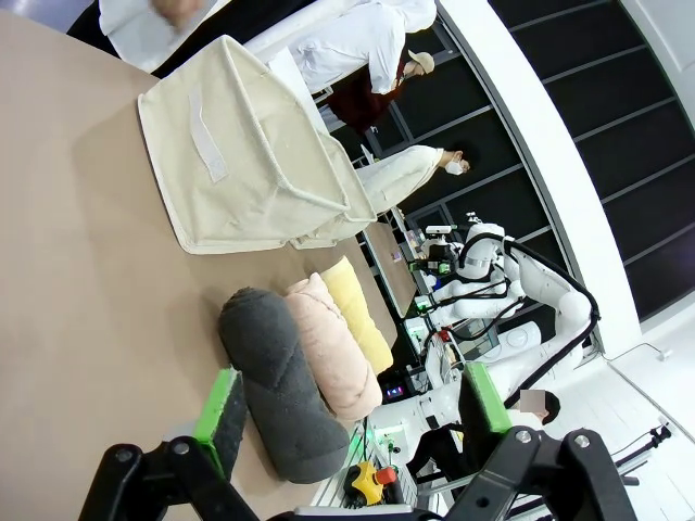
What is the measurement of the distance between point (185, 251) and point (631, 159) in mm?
4645

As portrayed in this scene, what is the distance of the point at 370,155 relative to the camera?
4188 mm

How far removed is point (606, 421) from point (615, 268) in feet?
5.863

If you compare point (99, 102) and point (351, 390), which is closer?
point (99, 102)

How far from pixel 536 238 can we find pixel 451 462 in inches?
112.05

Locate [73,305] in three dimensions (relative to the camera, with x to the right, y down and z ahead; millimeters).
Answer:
(-196, 28, 234)

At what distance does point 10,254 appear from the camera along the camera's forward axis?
0.193 metres

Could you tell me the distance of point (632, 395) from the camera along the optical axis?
2.841 meters

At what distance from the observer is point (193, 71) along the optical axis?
0.387 m

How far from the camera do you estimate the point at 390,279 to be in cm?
216.1

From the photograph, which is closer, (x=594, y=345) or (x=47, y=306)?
(x=47, y=306)

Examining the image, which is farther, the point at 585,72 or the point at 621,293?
the point at 621,293

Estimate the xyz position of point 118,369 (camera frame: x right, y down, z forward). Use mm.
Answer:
(-169, 76, 252)

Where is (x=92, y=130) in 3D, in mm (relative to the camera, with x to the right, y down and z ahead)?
(-249, -134, 314)

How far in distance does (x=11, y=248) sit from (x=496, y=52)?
447.4 cm

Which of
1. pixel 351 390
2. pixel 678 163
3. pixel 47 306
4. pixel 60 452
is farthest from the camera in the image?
pixel 678 163

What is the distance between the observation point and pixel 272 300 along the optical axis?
0.390 m

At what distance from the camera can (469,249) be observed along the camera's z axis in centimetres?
118.2

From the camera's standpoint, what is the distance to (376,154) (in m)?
4.249

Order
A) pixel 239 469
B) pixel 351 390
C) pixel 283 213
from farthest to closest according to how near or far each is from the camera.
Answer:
1. pixel 351 390
2. pixel 283 213
3. pixel 239 469

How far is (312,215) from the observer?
51.0 centimetres

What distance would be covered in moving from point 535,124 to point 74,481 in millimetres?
4399

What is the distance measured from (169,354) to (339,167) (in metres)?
0.702
